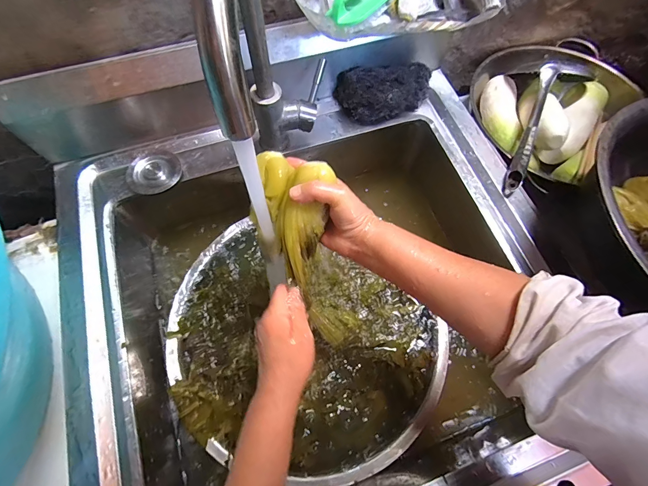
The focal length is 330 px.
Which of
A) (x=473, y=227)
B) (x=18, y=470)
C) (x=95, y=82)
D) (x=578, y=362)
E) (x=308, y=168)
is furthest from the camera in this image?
(x=473, y=227)

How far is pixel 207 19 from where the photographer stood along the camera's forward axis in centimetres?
17.1

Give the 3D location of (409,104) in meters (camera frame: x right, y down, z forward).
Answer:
(0.150, -0.244, 0.583)

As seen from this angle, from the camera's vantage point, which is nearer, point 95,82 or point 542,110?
point 95,82

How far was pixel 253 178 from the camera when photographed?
27.5cm

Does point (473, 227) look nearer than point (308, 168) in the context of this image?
No

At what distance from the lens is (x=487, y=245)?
529 mm

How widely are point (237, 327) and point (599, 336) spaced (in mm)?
467

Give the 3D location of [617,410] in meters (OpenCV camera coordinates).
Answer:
(0.178, 0.102, 0.201)

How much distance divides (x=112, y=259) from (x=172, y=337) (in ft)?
0.503

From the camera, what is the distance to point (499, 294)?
291 mm

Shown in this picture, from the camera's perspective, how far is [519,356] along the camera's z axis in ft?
0.894

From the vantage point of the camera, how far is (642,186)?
488 mm

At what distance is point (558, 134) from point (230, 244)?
0.605 m

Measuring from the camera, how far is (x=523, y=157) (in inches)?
21.24

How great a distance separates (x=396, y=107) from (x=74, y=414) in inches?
25.11

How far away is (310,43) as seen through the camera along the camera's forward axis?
1.629ft

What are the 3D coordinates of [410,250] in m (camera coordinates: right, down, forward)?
(0.087, 0.007, 0.333)

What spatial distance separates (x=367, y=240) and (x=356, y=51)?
402 mm

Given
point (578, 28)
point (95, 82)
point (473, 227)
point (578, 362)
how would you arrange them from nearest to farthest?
point (578, 362), point (95, 82), point (473, 227), point (578, 28)

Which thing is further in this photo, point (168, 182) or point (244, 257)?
point (244, 257)

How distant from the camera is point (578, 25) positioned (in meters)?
0.716

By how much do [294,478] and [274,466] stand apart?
0.749ft
